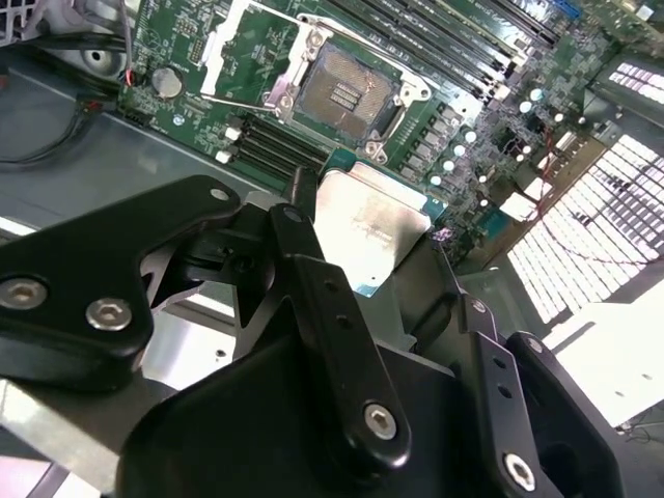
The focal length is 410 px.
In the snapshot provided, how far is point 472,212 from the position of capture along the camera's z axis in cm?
34.0

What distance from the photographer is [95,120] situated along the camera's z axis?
28.1 cm

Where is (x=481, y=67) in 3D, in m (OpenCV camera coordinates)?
(0.101, -0.120, 0.273)

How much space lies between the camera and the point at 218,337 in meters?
0.42

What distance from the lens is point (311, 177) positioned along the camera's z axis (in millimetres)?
140

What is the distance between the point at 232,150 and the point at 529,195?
218 millimetres

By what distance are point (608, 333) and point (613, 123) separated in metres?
0.14

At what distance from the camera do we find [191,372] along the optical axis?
439mm

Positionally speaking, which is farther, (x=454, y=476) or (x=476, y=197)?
(x=476, y=197)

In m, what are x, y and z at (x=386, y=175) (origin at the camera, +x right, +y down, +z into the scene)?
(0.019, -0.024, 0.138)

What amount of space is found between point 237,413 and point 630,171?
0.919 ft

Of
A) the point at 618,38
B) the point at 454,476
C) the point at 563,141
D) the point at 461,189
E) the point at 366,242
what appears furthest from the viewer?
the point at 461,189

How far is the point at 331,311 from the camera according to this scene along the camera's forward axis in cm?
7.9

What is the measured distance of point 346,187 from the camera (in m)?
0.14

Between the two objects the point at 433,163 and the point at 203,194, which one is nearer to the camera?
the point at 203,194

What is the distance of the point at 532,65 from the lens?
0.897 feet

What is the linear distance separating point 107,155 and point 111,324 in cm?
24.0
